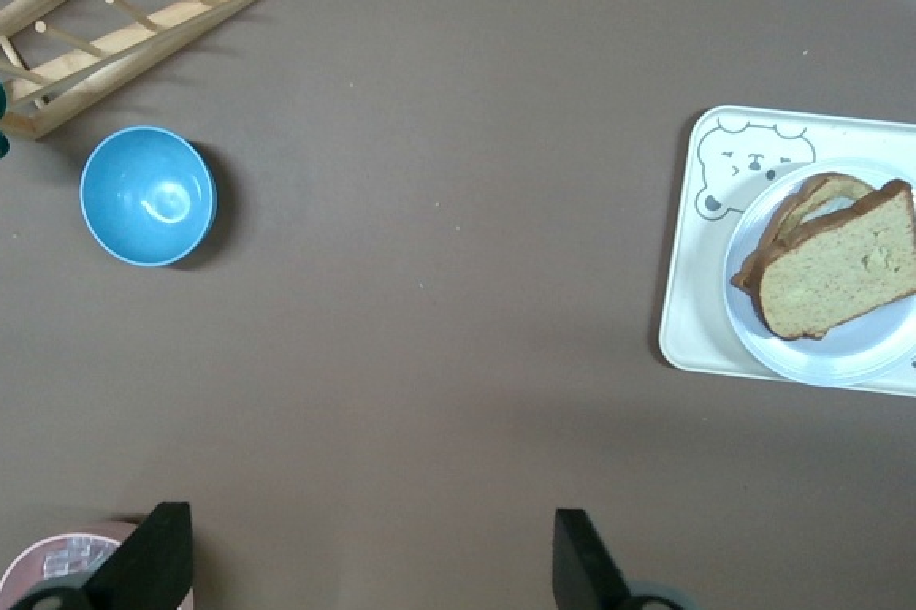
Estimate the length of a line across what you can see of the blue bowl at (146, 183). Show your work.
True size ≈ 13.5 cm
Opposite edges: (148, 127), (148, 265)
Size in pixels = 265 - 127 = 138 px
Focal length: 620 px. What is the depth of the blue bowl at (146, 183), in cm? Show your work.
Depth = focal length * true size / size in pixels = 620 * 13.5 / 138 = 60.7 cm
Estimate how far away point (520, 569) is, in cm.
67.0
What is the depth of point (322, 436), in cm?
66.7
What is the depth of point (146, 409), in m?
0.674
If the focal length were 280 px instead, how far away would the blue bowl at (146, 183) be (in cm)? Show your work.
Depth = focal length * true size / size in pixels = 280 * 13.5 / 138 = 27.4 cm
